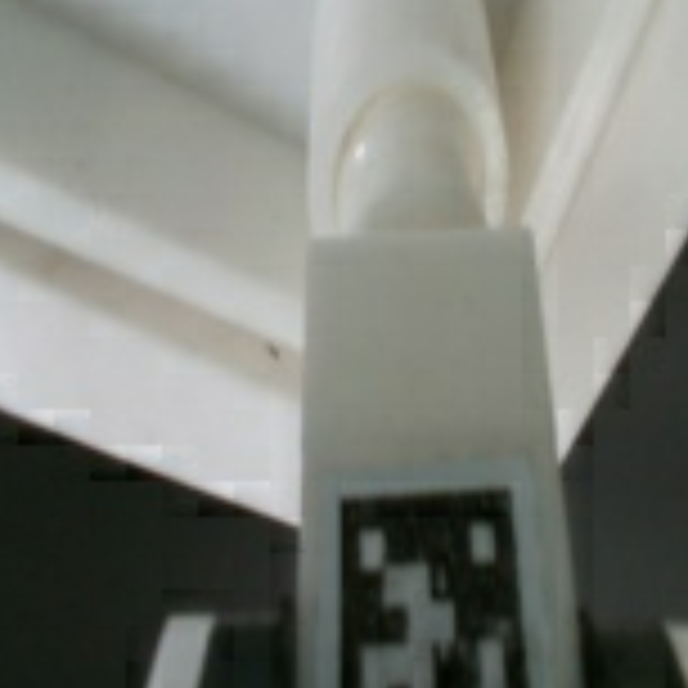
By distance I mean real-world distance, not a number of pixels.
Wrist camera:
Input: Please give distance of the spot at pixel (600, 15) from the spot at pixel (195, 420). A rough figure will do.
Output: Approx. 3 in.
Input: Camera-to-spot at pixel (541, 132) range? A rough figure will do.
Output: Approx. 5 in.
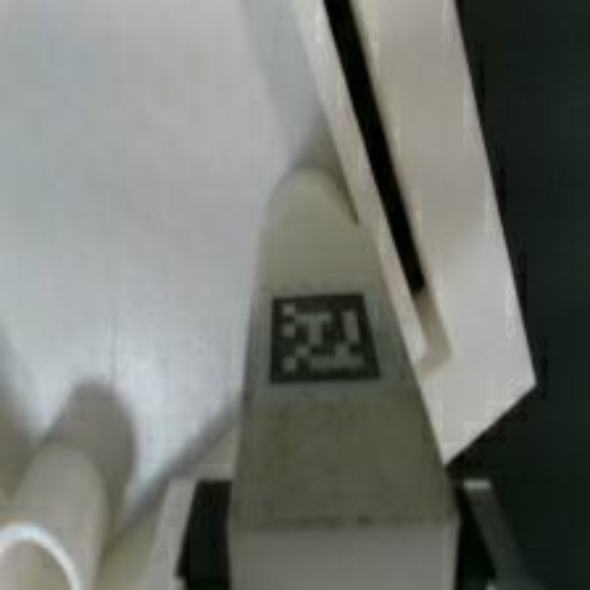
Input: Camera-to-spot at pixel (262, 161) range? A rough figure will do.
Output: Approx. 5 in.
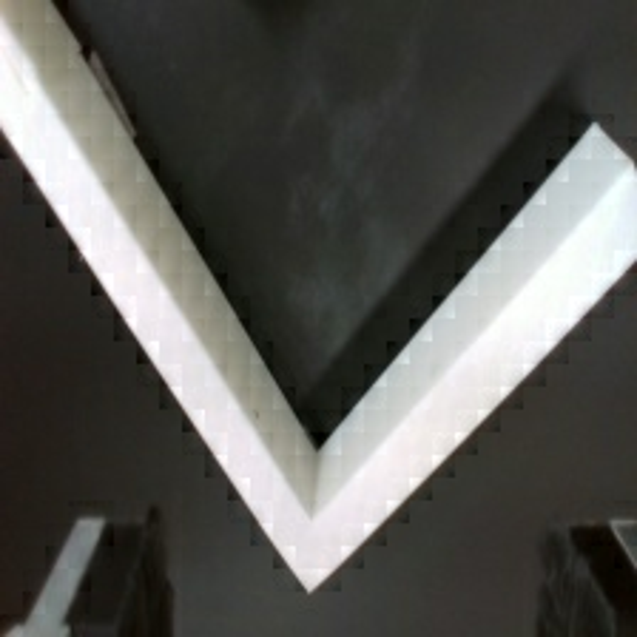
Input: Camera-to-spot at pixel (143, 234) range? A rough figure will do.
Output: Approx. 7 in.
